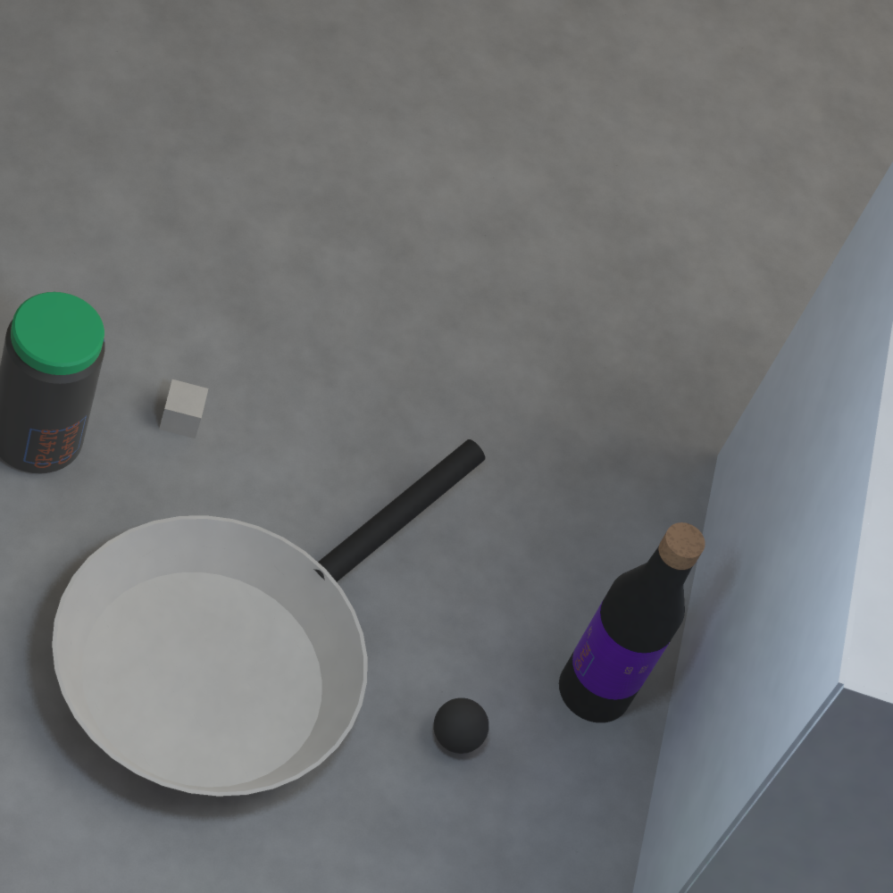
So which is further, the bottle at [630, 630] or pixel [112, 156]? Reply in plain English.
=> In this photo, of the bottle at [630, 630] and pixel [112, 156], the more distant one is pixel [112, 156].
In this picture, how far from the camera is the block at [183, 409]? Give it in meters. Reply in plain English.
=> The block at [183, 409] lies at roughly 2.12 m from the camera.
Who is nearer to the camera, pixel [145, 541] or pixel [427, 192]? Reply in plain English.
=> Checking pixel [145, 541] against pixel [427, 192], the one with less depth is pixel [145, 541].
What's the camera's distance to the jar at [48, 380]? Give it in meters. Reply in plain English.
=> The range from the camera to the jar at [48, 380] is 1.98 m.
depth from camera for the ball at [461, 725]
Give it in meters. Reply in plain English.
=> Seen from the camera, the ball at [461, 725] lies at a depth of 2.01 m.
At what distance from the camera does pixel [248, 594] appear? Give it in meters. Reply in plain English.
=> Pixel [248, 594] lies at roughly 2.07 m from the camera.
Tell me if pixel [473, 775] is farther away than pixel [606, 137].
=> No.
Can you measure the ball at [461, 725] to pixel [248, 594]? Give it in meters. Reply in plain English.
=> The estimated distance from pixel [248, 594] to the ball at [461, 725] is 0.20 m.
